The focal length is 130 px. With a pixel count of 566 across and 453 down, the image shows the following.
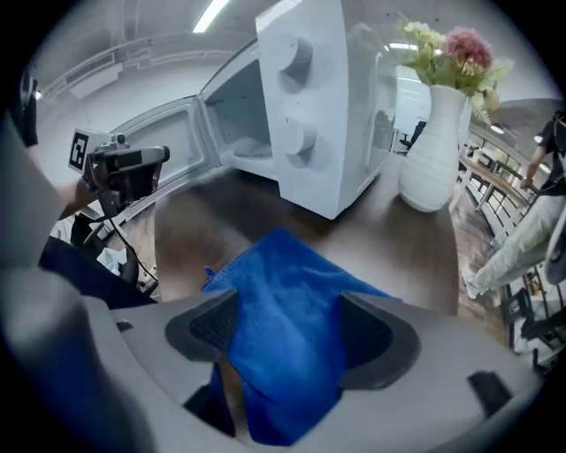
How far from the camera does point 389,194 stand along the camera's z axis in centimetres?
21.0

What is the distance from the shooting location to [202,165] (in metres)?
0.371

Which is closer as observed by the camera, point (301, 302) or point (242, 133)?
point (301, 302)

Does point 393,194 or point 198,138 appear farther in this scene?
point 198,138

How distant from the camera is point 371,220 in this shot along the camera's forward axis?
17.0 cm

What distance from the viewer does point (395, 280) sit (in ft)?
0.352

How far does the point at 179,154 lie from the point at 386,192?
54.5 cm

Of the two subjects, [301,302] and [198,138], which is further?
[198,138]

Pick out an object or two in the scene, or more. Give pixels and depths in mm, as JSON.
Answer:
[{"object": "blue cloth", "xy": [283, 293], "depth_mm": 99}]

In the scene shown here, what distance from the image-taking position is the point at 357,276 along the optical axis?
0.389 feet

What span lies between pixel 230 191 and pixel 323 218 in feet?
0.683

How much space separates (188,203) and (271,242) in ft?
0.849

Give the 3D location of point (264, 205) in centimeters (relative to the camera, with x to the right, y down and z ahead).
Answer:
(-3.5, -3.4, 22.0)

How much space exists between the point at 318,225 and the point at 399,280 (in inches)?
4.47

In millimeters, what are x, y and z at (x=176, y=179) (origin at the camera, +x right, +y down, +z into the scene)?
(-340, -145, 333)

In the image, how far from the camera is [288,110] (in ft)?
0.358

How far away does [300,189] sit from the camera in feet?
0.551

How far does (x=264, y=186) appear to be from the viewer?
26.9cm
